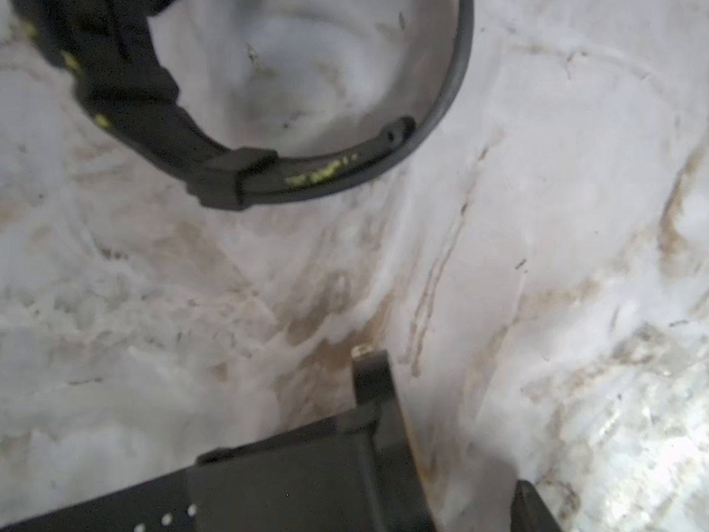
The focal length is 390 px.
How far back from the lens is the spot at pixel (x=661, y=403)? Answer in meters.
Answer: 0.075 meters.
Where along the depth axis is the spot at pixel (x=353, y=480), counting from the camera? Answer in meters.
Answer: 0.064 meters.
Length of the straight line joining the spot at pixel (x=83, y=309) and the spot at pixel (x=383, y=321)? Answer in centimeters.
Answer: 9.1 centimeters.
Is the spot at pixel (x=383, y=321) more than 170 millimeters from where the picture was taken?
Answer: No.
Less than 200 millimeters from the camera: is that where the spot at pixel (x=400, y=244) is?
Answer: Yes.
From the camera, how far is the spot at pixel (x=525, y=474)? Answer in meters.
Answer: 0.086 meters.
